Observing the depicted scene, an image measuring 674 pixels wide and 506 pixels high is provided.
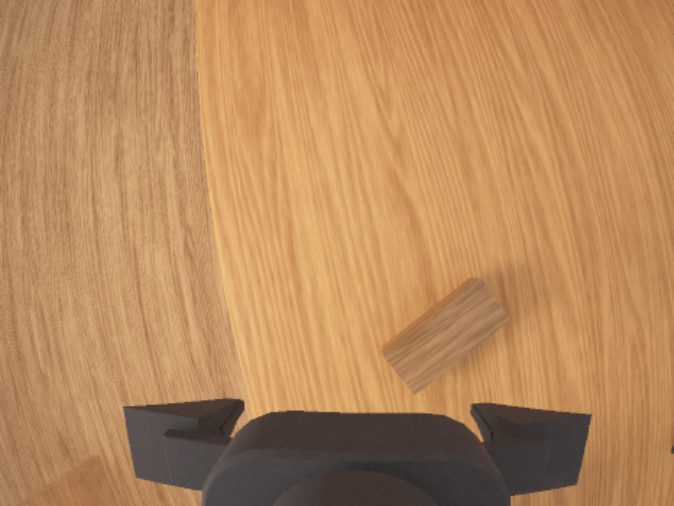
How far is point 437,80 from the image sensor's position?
28.7 centimetres

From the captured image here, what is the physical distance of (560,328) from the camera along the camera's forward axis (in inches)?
10.71

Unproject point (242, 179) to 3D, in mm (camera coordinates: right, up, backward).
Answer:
(-72, 55, -295)

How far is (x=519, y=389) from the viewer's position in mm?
273

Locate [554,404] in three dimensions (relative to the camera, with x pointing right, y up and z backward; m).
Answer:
(0.169, -0.120, -0.270)

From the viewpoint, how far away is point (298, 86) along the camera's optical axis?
295 millimetres

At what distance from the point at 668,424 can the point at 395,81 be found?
392mm

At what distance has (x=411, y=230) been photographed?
0.932 ft

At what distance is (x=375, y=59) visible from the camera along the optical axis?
291 millimetres

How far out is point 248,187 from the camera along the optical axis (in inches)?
11.61

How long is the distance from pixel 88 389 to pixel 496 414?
148.6cm

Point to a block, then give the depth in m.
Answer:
[444,334], 0.250 m

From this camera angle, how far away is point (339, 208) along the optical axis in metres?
0.29
